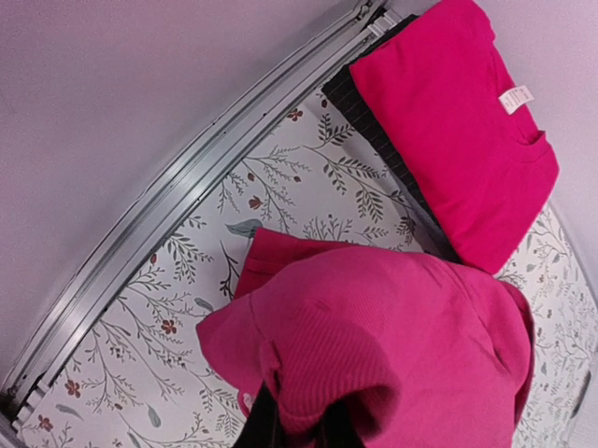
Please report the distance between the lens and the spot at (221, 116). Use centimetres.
30.2 centimetres
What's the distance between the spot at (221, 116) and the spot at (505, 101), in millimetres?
314 millimetres
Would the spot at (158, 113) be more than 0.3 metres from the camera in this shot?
no
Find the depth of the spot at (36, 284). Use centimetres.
19.6 centimetres
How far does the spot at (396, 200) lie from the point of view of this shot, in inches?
13.0 inches
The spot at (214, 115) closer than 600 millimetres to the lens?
yes
